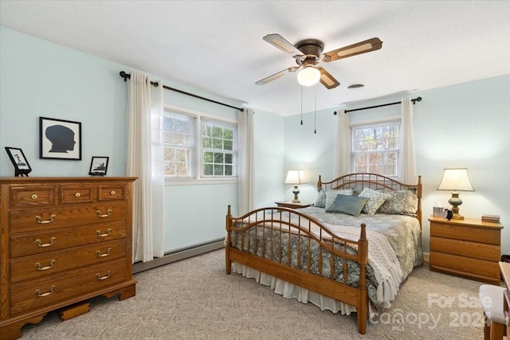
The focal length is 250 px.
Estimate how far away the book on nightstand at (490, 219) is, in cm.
308.6
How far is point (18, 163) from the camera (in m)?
2.270
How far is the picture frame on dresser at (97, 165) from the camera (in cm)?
283.0
